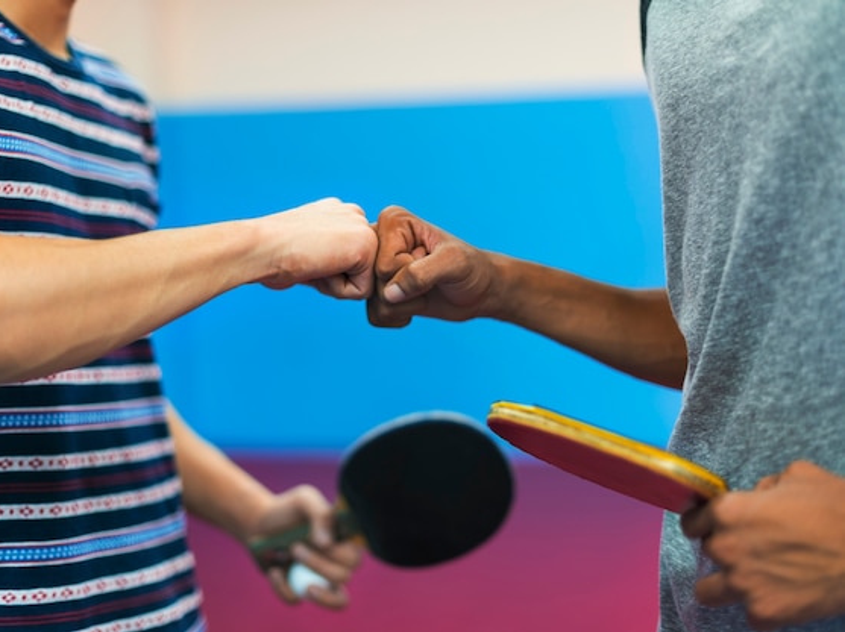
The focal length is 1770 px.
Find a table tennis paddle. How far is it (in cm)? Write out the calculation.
Pixel: (414, 493)
Opposite edges: (254, 550), (505, 459)
Size in the image = √((505 − 254)² + (550 − 459)²) = 267 px
True size ≈ 25.0 cm
Distance from the camera = focal length × true size / size in the image = 1770 × 25.0 / 267 = 165.7 cm
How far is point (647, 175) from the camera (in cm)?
238.4
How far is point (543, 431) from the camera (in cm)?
114.0
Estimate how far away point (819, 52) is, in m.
1.141
